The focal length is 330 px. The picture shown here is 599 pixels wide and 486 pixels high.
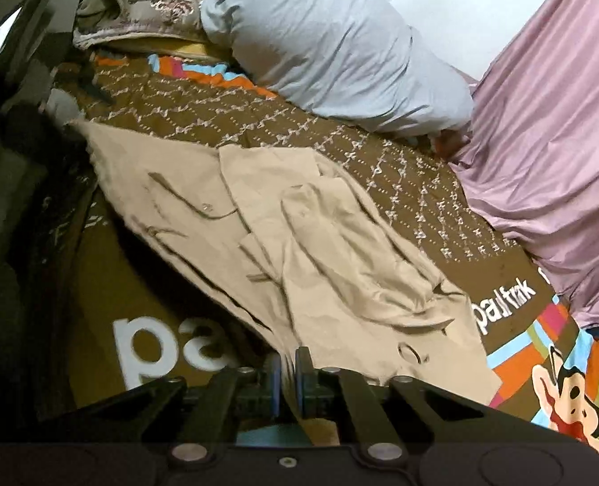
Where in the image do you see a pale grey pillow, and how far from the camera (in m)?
(328, 44), 0.836 m

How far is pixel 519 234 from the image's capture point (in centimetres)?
97.2

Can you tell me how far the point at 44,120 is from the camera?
0.233 m

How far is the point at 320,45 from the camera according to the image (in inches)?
32.74

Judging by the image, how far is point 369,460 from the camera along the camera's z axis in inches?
1.94

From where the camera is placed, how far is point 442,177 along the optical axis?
3.308ft

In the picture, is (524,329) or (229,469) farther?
(524,329)

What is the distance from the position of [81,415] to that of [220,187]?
436 millimetres

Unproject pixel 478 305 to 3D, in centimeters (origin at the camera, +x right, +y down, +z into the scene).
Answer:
(37.1, 12.2, 60.9)

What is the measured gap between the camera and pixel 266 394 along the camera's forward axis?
3.61 inches

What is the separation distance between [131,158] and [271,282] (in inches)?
9.60

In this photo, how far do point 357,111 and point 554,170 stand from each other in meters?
0.728

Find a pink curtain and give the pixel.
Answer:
(565, 138)

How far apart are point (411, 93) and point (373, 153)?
0.299 m

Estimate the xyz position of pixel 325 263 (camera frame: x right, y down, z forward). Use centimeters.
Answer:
(3.3, 2.6, 41.8)

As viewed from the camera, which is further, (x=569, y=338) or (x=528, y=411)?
(x=569, y=338)

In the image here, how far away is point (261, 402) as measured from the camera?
0.090 metres

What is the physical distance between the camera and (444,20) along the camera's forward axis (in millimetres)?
1371

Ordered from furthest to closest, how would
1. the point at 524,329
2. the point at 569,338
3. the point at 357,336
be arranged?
the point at 569,338 > the point at 524,329 > the point at 357,336
